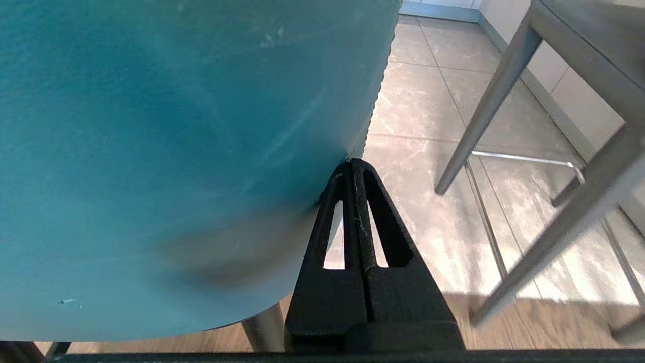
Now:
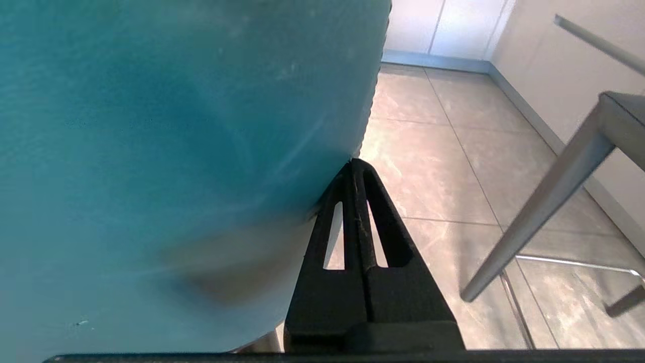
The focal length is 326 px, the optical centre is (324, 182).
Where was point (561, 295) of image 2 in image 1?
[517, 192]
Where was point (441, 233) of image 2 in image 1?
[422, 147]
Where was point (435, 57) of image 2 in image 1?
[427, 6]
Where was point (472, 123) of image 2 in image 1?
[458, 65]
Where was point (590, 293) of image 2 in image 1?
[541, 191]
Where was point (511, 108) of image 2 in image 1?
[495, 52]
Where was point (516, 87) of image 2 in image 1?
[500, 33]
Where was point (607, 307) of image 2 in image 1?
[553, 200]
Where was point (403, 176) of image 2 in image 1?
[392, 105]
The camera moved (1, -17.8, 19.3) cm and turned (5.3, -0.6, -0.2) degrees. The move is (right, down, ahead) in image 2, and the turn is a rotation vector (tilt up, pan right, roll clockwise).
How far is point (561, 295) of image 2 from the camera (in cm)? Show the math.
In image 1: (517, 192)
Lens distortion: small
With the camera's turn undone = (517, 192) rotated by (-5.3, 0.6, 0.2) degrees = (523, 223)
Shift in y = 223 - 295 = -72 px
Pixels from centre = 223 - 182 = 41 px
Depth = (focal length * move down - pixels from centre * move ahead) / shift = (326 * (-17.8) - 41 * 19.3) / (-72) = (-5802.8 - 791.3) / (-72) = -6594.1 / (-72) = 91.6 cm
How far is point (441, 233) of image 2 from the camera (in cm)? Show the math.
In image 1: (422, 147)
Lens distortion: small
With the camera's turn undone = (422, 147) rotated by (-5.3, 0.6, 0.2) degrees = (425, 178)
Shift in y = 178 - 233 = -55 px
Pixels from centre = 178 - 182 = -4 px
Depth = (focal length * move down - pixels from centre * move ahead) / shift = (326 * (-17.8) - (-4) * 19.3) / (-55) = (-5802.8 - (-77.2)) / (-55) = -5725.6 / (-55) = 104.1 cm
